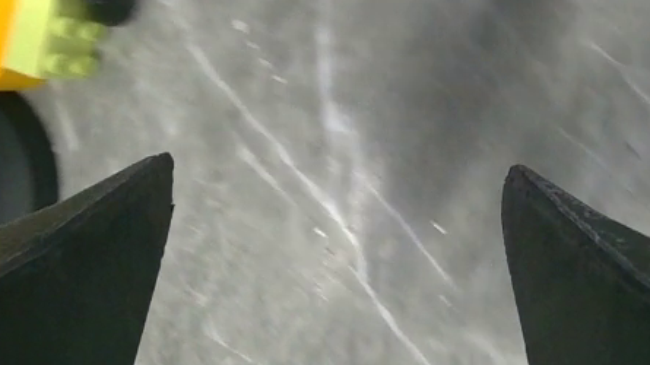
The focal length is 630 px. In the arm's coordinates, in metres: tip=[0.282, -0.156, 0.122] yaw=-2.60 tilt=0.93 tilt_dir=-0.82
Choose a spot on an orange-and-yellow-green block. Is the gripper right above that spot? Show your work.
Orange-and-yellow-green block: at (0, 12)
Where the gripper would land: (420, 149)
Error right in the picture: about -0.176 m
Error up in the picture: about 0.055 m
Picture right, in the arm's axes = (cos(yaw), sin(yaw)) = (cos(-2.60), sin(-2.60)) = (-0.857, -0.516)
Picture up, in the arm's axes = (-sin(yaw), cos(yaw)) = (0.516, -0.857)
Move = error right * picture right + error up * picture up = -0.176 * (-0.857, -0.516) + 0.055 * (0.516, -0.857) = (0.179, 0.044) m
Target = tip + move = (0.282, -0.156) + (0.179, 0.044) = (0.461, -0.112) m
Distance to move = sqrt(0.179^2 + 0.044^2) = 0.184 m
Lined up (within 0.02 m)? 0.184 >= 0.02, so no
